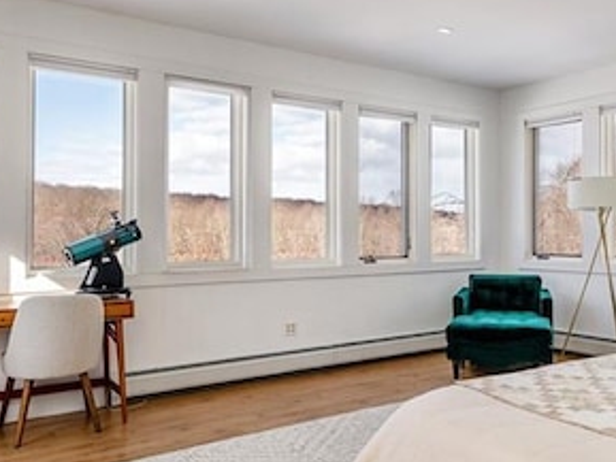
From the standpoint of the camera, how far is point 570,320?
218 inches

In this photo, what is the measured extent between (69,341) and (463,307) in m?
2.87

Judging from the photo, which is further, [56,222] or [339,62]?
[339,62]

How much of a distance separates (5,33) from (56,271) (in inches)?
58.8

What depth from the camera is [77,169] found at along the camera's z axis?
437 centimetres

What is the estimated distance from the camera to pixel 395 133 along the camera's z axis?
5.75 metres

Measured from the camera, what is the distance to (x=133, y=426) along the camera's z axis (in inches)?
150

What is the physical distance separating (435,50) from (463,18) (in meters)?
0.76

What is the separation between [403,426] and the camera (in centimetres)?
189

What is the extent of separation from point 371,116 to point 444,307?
6.34 feet

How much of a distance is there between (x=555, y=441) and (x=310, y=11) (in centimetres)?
327

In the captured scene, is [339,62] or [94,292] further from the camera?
[339,62]

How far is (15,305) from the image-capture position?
149 inches

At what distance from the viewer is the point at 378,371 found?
505 cm

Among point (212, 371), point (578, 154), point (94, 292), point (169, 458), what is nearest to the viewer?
point (169, 458)

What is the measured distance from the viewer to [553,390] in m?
2.06

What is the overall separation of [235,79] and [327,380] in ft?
7.77

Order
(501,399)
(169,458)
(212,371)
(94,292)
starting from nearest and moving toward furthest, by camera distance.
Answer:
1. (501,399)
2. (169,458)
3. (94,292)
4. (212,371)

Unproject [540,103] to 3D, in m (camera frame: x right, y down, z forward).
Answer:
(2.23, -1.22, 5.75)

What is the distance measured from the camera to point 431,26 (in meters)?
4.33

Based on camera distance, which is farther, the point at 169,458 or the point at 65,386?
the point at 65,386

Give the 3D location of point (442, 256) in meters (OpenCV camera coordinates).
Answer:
(1.32, 0.25, 5.98)

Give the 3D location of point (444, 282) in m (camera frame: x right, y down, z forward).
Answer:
(1.32, 0.49, 5.89)
